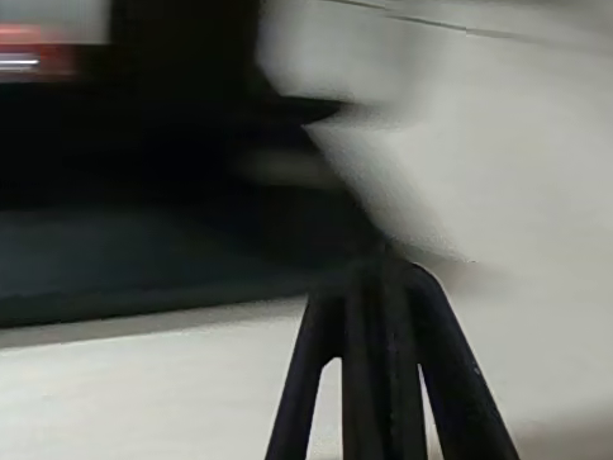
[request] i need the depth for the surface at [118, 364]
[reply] 34 cm.
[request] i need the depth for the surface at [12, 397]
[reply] 31 cm.
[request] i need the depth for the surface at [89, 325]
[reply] 35 cm.
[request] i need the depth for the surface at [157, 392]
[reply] 33 cm.
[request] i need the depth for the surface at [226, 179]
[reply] 44 cm.
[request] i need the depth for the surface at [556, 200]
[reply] 51 cm.
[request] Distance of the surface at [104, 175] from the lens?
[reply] 42 cm.
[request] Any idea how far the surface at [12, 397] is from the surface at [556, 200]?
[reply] 34 cm.
